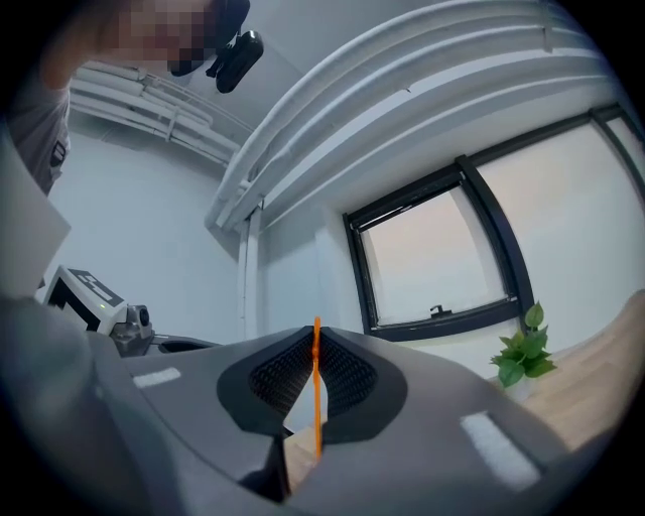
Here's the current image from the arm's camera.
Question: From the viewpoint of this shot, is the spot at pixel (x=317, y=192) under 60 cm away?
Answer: No.

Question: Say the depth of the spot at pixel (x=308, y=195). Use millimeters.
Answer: 1120 mm.

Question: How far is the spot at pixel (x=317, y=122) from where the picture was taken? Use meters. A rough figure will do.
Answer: 0.65 m.

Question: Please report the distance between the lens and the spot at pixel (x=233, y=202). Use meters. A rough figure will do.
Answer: 1.62 m.

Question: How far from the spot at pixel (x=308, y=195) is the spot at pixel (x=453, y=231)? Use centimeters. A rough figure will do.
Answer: 100 cm.

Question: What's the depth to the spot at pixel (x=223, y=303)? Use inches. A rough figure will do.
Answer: 49 in.

